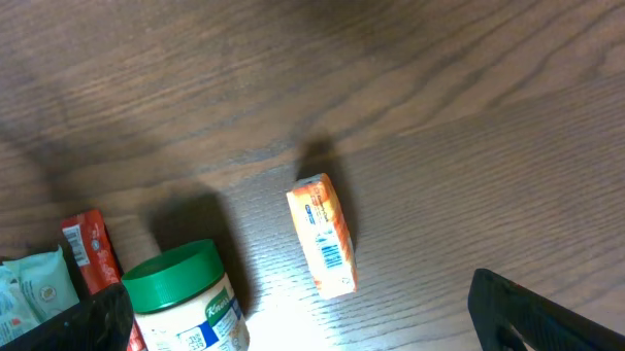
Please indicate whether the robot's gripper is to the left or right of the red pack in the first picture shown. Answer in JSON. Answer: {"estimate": "right"}
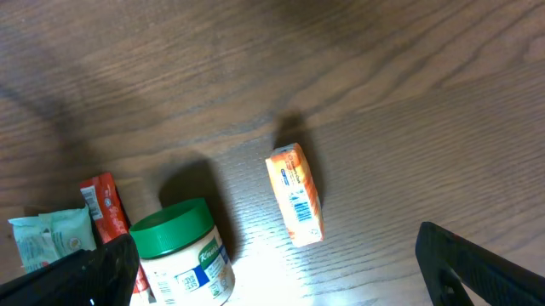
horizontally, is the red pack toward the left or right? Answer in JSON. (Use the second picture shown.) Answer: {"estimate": "left"}
